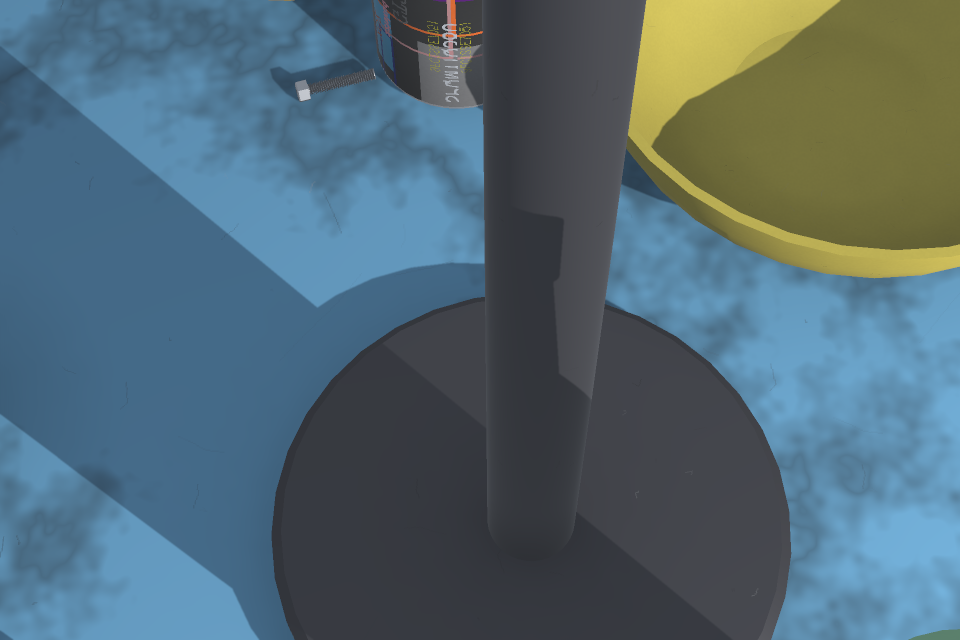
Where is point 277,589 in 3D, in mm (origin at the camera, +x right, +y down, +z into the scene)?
(-56, 75, 442)

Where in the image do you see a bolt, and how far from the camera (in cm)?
(332,83), 51.3 cm

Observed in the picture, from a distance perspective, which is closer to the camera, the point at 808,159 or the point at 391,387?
the point at 391,387

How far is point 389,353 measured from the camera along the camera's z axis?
1.505 feet

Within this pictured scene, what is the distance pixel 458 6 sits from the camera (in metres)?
0.461

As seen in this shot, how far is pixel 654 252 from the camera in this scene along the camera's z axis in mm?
489

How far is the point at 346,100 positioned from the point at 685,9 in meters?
0.113

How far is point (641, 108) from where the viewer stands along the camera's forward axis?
0.487 meters

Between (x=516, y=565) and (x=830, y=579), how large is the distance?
88 mm

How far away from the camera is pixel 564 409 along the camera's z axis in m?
0.341

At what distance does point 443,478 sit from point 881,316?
143 millimetres

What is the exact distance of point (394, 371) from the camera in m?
0.456

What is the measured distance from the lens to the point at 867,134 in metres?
0.503

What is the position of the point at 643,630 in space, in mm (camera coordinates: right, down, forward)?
(43, 82, 422)

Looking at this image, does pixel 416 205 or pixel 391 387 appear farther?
pixel 416 205

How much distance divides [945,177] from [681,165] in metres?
0.083

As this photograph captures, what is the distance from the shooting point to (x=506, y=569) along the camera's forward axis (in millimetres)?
430
